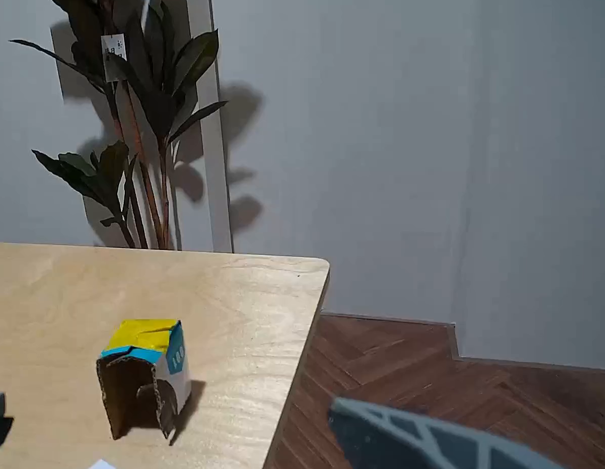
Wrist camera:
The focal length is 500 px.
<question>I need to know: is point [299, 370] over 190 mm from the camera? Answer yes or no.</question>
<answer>yes</answer>
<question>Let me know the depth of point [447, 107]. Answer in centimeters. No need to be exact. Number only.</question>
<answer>156</answer>
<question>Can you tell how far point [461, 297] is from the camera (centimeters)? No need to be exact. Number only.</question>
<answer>167</answer>
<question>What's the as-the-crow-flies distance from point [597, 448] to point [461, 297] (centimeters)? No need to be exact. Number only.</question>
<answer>58</answer>
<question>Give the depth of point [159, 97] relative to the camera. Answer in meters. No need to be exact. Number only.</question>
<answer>1.39</answer>
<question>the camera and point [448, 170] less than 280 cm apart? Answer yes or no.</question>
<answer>yes</answer>
